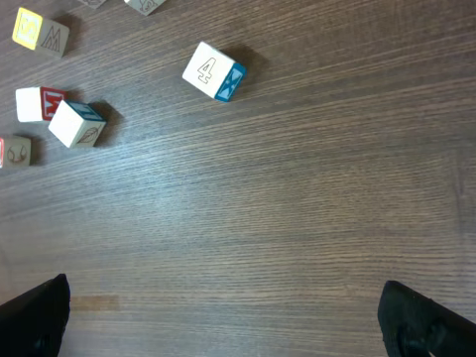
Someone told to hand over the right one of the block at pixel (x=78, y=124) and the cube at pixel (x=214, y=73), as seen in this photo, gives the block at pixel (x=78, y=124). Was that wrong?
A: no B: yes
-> B: yes
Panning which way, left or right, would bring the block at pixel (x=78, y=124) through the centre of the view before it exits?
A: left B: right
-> A: left
